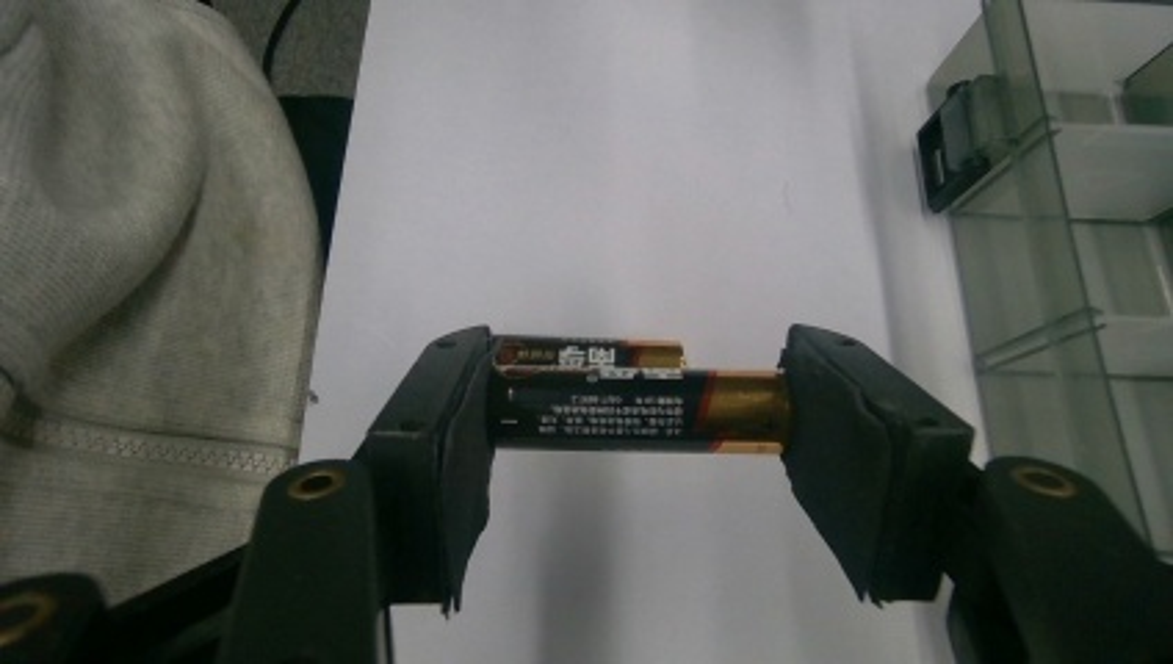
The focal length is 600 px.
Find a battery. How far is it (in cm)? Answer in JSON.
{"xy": [637, 408], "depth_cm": 8.2}
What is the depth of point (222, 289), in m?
0.195
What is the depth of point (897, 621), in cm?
14.6
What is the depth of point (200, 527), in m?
0.169
